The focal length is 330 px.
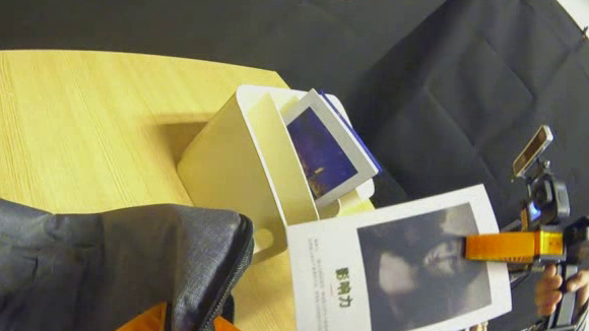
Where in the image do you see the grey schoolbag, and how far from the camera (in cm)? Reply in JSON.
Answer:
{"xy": [35, 281], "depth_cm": 23.5}

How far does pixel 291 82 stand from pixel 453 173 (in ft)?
2.716

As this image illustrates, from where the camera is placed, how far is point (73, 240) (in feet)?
0.960

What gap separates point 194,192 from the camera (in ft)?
1.631

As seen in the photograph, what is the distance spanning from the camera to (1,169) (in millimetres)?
289

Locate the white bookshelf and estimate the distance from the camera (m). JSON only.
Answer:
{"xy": [233, 166], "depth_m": 0.446}

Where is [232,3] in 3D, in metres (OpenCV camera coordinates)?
(-0.102, -0.392, 0.610)

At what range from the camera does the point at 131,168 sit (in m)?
0.453

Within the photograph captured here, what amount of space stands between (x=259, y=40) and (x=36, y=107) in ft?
1.955

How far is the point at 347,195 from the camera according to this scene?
0.624m

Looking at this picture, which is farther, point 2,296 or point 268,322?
point 268,322

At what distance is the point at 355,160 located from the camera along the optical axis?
0.486 meters

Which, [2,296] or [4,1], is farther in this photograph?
[4,1]

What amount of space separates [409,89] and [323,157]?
3.153 feet

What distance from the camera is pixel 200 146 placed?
479 mm

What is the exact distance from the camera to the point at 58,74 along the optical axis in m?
0.442

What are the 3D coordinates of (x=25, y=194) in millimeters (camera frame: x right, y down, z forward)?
(-328, 39, 300)

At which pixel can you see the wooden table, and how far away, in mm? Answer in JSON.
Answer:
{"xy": [13, 115], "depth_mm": 340}

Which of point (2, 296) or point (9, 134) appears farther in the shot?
point (9, 134)

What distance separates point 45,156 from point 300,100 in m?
0.406
